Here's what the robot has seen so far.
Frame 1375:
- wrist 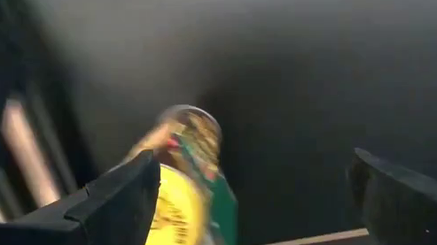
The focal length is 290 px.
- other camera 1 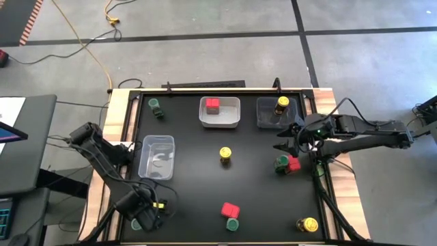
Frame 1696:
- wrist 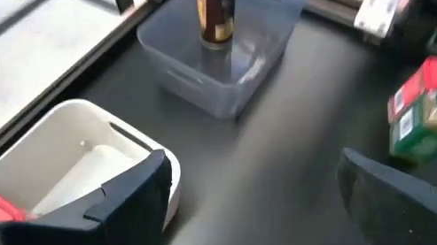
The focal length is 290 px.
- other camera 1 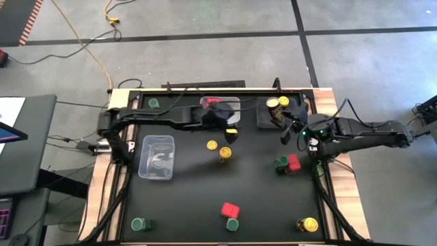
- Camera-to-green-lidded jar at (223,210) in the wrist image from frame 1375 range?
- 7.3 in or so.
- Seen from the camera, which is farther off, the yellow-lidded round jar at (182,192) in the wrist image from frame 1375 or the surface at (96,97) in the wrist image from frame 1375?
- The surface at (96,97) in the wrist image from frame 1375 is further.
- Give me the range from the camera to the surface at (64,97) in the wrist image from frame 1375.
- About 9.2 in.
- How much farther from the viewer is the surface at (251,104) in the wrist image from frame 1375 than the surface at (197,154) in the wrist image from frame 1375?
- Estimated 2.1 in.
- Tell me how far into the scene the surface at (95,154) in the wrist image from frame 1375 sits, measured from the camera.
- Around 9.8 in.
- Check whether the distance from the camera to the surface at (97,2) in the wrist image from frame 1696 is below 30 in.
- no
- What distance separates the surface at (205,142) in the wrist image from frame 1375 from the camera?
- About 7.6 in from the camera.
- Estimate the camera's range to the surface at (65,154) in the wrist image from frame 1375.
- It's about 9.4 in away.
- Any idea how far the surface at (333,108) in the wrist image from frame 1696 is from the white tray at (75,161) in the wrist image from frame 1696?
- approx 12.5 in
